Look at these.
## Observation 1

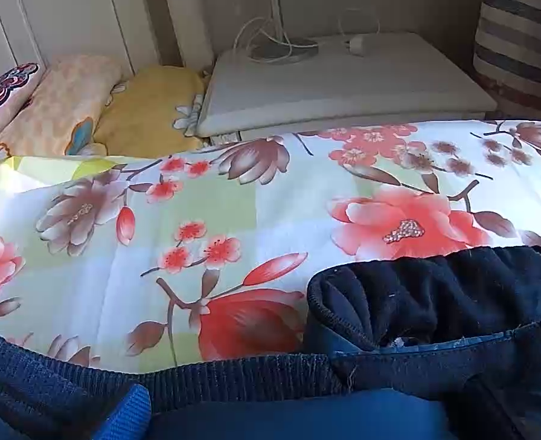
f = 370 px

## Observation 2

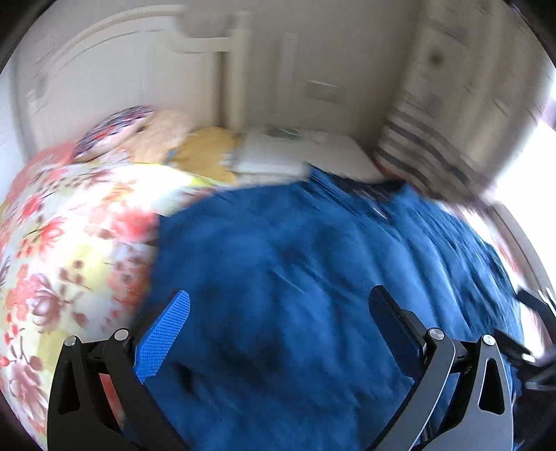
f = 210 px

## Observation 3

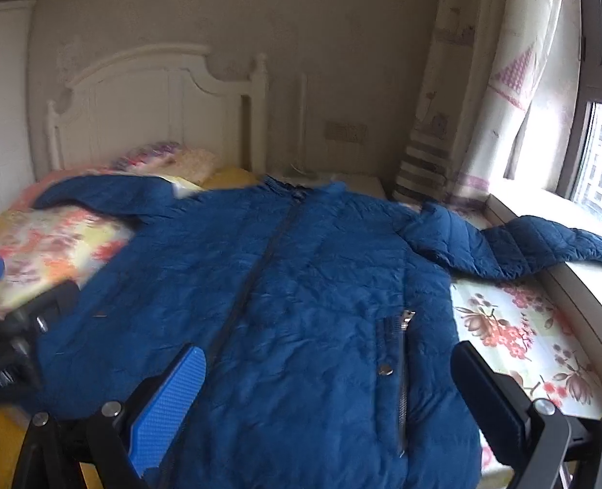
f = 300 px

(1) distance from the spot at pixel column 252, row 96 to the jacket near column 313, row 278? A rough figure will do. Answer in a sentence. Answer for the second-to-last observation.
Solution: Measured point to point, the spot at pixel column 252, row 96 and the jacket near column 313, row 278 are 0.92m apart.
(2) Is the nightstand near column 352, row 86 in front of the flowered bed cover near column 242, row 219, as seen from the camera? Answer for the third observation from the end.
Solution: no
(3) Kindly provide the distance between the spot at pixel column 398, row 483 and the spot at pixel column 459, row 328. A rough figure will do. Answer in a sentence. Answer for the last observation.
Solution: The vector from the spot at pixel column 398, row 483 to the spot at pixel column 459, row 328 has a length of 0.23m.
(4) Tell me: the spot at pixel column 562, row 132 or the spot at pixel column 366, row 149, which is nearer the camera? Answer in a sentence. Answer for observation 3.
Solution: Between the spot at pixel column 562, row 132 and the spot at pixel column 366, row 149, the one closer to the camera is the spot at pixel column 562, row 132.
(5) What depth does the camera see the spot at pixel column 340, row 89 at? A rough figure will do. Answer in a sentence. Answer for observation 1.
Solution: From the lens, the spot at pixel column 340, row 89 is about 0.64m away.
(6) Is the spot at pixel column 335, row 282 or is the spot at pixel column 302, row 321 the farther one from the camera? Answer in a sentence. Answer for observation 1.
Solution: Comparing the spot at pixel column 302, row 321 and the spot at pixel column 335, row 282, the more distant object is the spot at pixel column 302, row 321.
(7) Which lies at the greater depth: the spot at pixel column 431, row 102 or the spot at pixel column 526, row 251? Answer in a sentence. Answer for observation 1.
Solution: Of the pair the spot at pixel column 431, row 102 and the spot at pixel column 526, row 251, the one farther out is the spot at pixel column 431, row 102.
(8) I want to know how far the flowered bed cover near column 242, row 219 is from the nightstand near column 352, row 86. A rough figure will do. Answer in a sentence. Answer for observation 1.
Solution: The segment joining the flowered bed cover near column 242, row 219 and the nightstand near column 352, row 86 has a length of 0.52m.
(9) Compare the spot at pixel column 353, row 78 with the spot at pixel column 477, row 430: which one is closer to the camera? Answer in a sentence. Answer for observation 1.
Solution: Measured from the camera, the closer of the spot at pixel column 353, row 78 and the spot at pixel column 477, row 430 is the spot at pixel column 477, row 430.
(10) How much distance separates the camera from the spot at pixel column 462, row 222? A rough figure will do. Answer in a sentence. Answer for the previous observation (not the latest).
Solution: Along the camera's viewing axis, the spot at pixel column 462, row 222 is 0.30m out.
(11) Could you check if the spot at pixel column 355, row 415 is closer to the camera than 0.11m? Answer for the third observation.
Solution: no
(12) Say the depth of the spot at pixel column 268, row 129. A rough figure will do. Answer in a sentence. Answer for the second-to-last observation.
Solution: Relative to the camera, the spot at pixel column 268, row 129 sits at a depth of 0.88m.
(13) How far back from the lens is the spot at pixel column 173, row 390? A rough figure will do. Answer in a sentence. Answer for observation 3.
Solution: The estimated depth of the spot at pixel column 173, row 390 from the camera is 0.09m.
